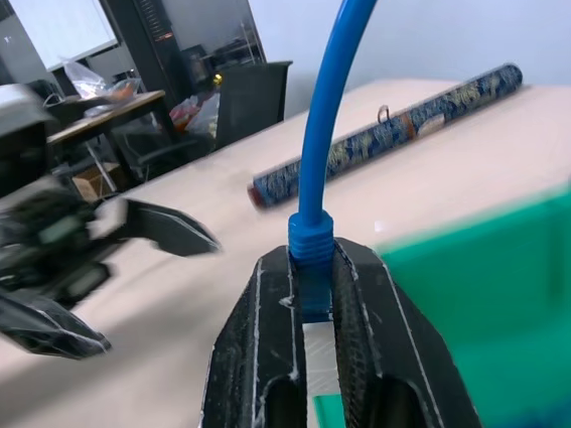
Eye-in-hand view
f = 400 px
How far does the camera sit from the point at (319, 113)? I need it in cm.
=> 7.8
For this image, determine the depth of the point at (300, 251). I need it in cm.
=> 8.8
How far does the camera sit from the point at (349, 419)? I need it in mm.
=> 67
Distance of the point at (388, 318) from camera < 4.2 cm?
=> no
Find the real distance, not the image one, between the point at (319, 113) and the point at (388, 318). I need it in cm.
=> 4.0
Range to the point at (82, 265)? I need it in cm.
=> 21.9
